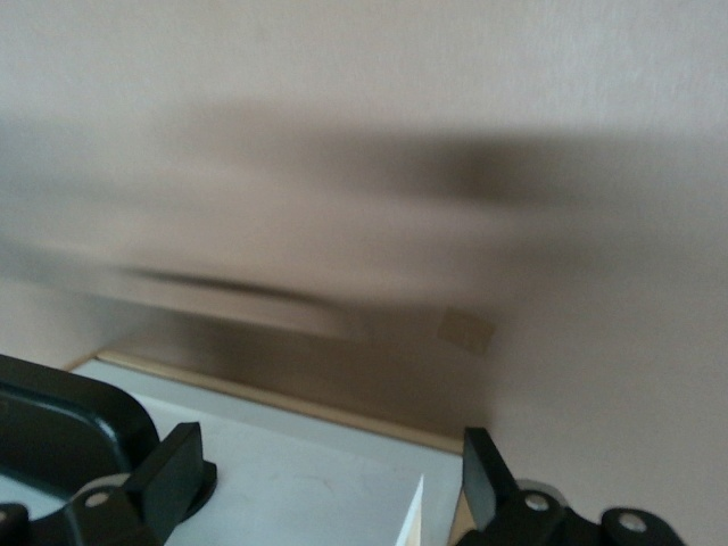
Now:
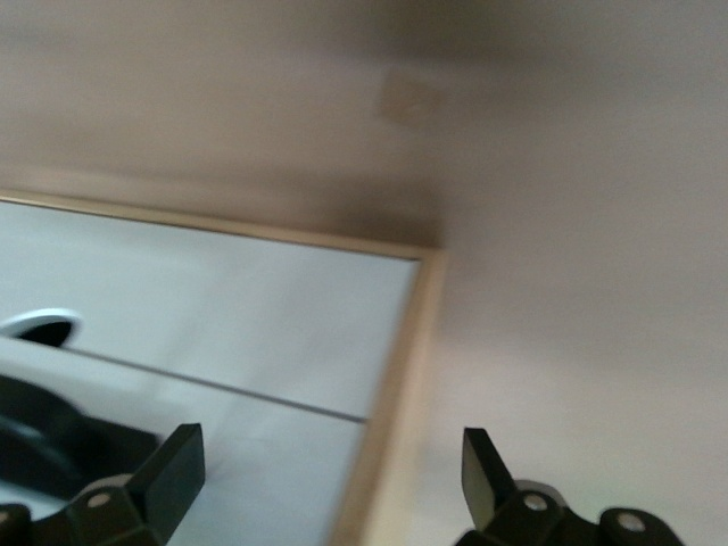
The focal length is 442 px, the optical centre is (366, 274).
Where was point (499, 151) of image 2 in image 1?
[538, 373]
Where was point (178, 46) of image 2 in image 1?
[288, 275]
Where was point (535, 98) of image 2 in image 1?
[566, 338]
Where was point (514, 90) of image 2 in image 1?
[549, 330]
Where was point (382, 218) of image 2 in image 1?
[437, 415]
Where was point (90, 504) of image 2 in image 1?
on the gripper
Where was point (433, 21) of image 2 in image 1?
[484, 279]
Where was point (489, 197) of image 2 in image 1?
[531, 408]
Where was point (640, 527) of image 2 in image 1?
on the gripper
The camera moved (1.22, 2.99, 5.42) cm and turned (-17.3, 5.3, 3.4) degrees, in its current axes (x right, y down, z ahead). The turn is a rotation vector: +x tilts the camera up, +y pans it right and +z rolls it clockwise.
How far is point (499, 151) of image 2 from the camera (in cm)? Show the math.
Same point in image 1: (538, 373)
Lens distortion: small
With the camera's turn undone = (538, 373) rotated by (17.3, -5.3, -3.4) degrees = (491, 228)
Shift in y = 228 - 151 = 77 px
Pixels from centre = 228 - 274 = -46 px
Depth = (focal length * move down - pixels from centre * move ahead) / shift = (442 * 2.99 - (-46) * 5.42) / 77 = (1321.58 - (-249.32)) / 77 = 1570.9 / 77 = 20.4 cm
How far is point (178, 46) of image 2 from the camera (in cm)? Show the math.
Same point in image 1: (288, 275)
Lens distortion: small
With the camera's turn undone = (288, 275) rotated by (17.3, -5.3, -3.4) degrees = (236, 142)
Shift in y = 142 - 46 = 96 px
Pixels from centre = 142 - 274 = -132 px
Depth = (focal length * move down - pixels from centre * move ahead) / shift = (442 * 2.99 - (-132) * 5.42) / 96 = (1321.58 - (-715.44)) / 96 = 2037.02 / 96 = 21.2 cm
